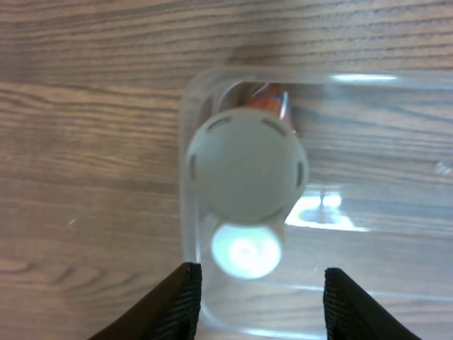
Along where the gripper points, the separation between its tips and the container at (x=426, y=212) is 12 centimeters.
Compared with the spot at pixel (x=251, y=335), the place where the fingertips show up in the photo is higher.
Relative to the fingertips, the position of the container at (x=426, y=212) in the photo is higher.
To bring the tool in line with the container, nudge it right.
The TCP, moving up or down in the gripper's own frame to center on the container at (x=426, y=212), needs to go 6 centimeters down.
